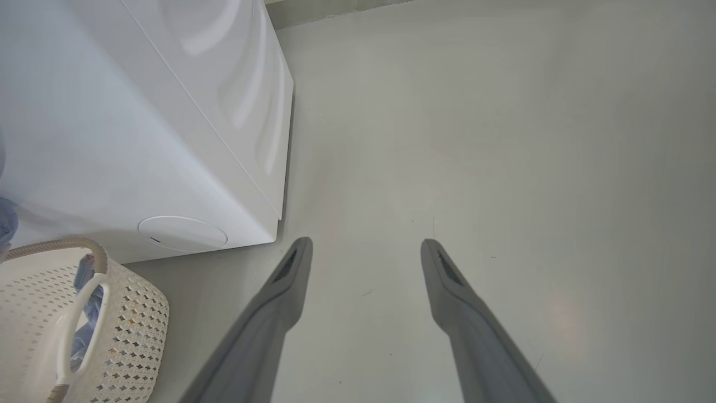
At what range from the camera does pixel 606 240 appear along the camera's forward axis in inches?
12.71

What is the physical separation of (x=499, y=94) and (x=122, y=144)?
0.539 m

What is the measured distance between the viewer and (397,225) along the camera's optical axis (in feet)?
1.269

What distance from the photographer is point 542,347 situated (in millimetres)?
282

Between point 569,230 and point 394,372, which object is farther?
point 569,230

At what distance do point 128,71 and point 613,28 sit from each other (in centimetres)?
81.3

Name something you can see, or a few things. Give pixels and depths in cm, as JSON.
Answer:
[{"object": "washing machine", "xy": [140, 111], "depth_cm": 19.6}, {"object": "basket", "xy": [123, 331], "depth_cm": 29.4}]

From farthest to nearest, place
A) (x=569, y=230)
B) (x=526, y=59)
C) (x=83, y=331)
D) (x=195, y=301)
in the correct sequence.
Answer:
(x=526, y=59) → (x=195, y=301) → (x=569, y=230) → (x=83, y=331)

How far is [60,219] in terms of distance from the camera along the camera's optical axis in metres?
0.301

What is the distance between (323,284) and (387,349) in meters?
0.113

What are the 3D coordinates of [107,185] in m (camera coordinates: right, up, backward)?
(-0.253, 0.015, -0.260)

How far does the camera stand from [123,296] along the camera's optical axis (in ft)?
0.996

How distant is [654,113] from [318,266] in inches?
22.32

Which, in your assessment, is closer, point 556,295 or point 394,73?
point 556,295

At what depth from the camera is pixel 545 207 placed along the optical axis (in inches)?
14.18

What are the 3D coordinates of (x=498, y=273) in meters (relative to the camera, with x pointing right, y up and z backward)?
(0.167, -0.089, -0.329)

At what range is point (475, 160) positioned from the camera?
1.373 feet

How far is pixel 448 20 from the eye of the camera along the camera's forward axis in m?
0.641
